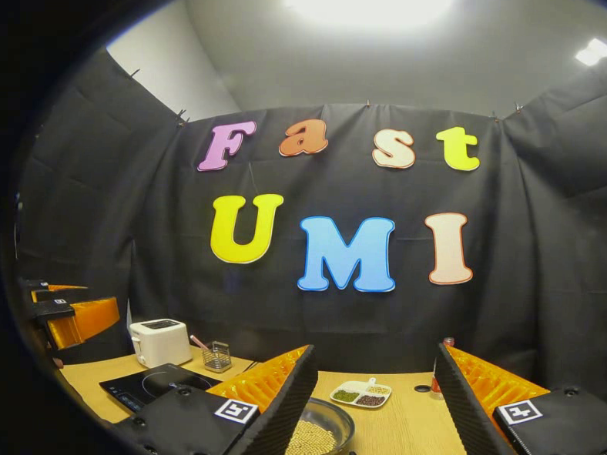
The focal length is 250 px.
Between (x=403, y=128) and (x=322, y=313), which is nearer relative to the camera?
(x=322, y=313)

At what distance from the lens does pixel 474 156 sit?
89.9 cm

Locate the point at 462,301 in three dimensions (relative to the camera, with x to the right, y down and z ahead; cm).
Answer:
(57.5, 31.4, 73.5)

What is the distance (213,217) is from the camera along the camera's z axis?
42.49 inches

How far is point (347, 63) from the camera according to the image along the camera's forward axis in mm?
1931

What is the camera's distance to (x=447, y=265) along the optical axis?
2.586 ft

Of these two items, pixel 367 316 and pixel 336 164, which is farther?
pixel 336 164

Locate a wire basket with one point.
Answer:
(217, 356)

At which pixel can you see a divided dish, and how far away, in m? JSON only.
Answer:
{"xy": [362, 394], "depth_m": 0.543}

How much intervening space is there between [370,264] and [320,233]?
23.3 cm

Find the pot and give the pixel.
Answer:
(318, 433)

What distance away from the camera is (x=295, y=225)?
0.983m

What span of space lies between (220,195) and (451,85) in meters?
2.369

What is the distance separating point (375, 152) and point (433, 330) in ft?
2.870

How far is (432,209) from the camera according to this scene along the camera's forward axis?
871 mm

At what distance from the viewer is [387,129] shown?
1051mm

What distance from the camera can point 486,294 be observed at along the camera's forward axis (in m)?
0.708

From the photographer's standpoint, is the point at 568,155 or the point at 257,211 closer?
the point at 568,155

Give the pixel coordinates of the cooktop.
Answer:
[149,385]

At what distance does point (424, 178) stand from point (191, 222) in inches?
42.00

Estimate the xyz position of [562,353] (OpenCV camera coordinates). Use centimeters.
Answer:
(73.0, 43.4, 32.2)
